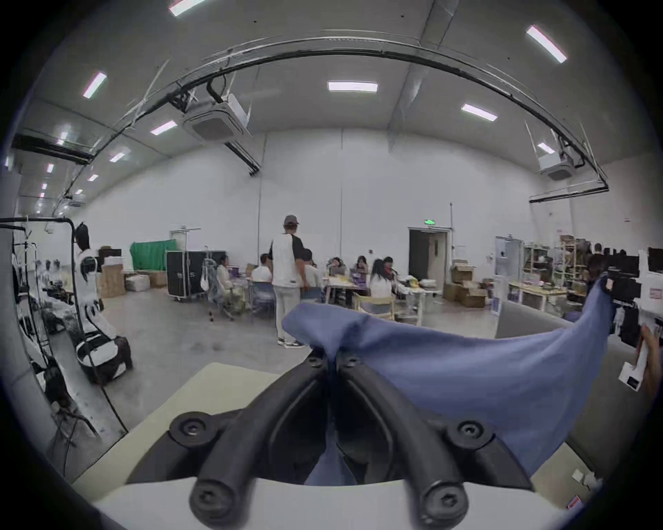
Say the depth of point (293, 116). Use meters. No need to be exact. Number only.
4.81
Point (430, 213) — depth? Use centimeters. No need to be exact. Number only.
565
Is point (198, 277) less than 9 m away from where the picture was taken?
yes
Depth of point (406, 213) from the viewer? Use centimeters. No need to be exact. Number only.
568
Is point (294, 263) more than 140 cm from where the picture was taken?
yes
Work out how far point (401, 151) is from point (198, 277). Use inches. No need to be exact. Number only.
285
